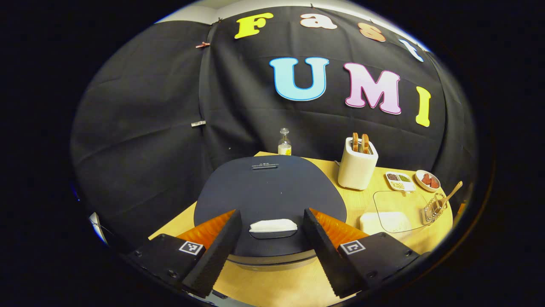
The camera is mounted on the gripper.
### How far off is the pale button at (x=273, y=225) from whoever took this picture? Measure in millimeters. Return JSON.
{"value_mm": 137}

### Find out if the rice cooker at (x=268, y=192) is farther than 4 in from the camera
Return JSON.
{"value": true}

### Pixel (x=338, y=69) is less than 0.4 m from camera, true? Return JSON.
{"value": false}

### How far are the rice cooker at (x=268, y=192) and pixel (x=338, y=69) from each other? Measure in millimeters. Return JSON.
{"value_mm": 753}

